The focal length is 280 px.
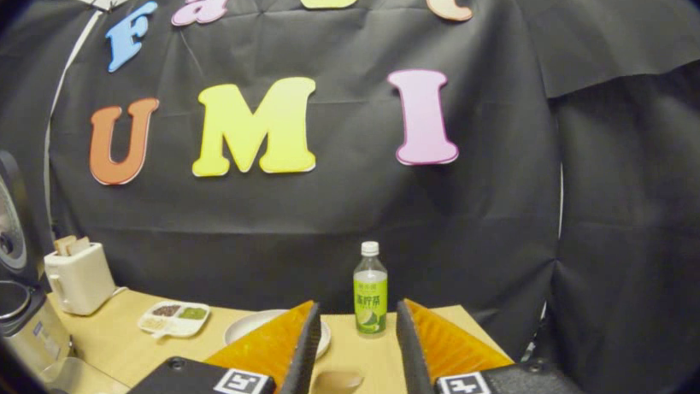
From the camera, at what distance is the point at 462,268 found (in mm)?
709

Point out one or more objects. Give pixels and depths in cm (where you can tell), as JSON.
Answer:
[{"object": "table", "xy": [128, 346]}, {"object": "green bottle", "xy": [370, 301], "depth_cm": 46.9}]

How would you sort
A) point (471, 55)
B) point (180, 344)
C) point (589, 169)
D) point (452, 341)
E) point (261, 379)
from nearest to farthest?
point (261, 379)
point (452, 341)
point (180, 344)
point (589, 169)
point (471, 55)

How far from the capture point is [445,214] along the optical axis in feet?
2.324

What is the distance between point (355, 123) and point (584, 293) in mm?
860

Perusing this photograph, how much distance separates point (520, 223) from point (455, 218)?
206 millimetres

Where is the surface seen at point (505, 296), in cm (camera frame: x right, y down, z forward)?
(47.7, 35.2, 70.5)

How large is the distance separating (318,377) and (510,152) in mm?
763

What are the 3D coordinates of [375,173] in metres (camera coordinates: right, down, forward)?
(0.065, -0.067, 0.702)

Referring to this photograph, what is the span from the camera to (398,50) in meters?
0.692

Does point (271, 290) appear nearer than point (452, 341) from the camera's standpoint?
No

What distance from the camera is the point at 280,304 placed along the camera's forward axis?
0.700m

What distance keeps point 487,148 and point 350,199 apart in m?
0.416

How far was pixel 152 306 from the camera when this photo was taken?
504 millimetres

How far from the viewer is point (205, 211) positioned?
0.682m

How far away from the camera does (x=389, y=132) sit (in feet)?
2.288

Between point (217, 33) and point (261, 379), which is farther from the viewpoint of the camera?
point (217, 33)

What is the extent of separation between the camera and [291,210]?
70.2 cm
